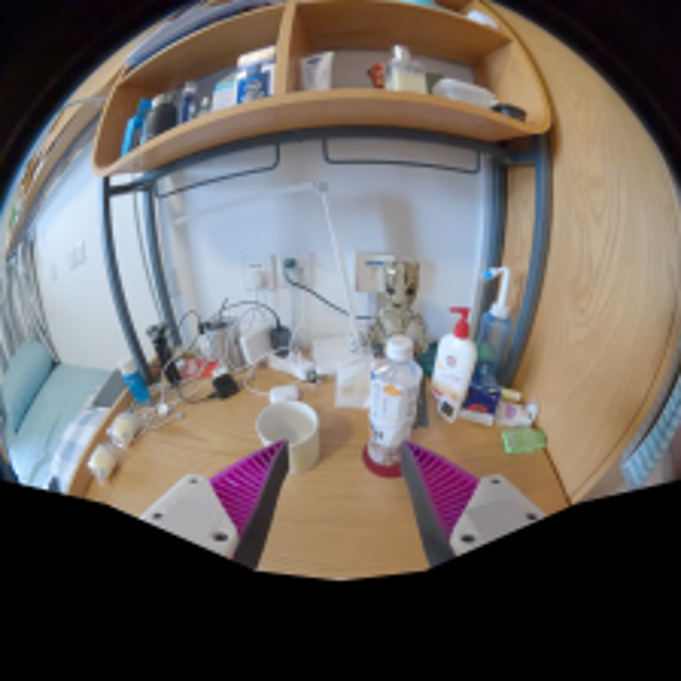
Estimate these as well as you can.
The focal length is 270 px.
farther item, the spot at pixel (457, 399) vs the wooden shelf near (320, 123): the spot at pixel (457, 399)
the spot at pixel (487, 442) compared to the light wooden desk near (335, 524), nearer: the light wooden desk near (335, 524)
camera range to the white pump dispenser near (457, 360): 42.3 cm
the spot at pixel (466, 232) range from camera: 54.4 cm
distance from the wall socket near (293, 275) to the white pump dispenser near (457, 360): 40.1 cm
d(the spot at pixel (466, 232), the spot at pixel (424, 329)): 27.2 cm
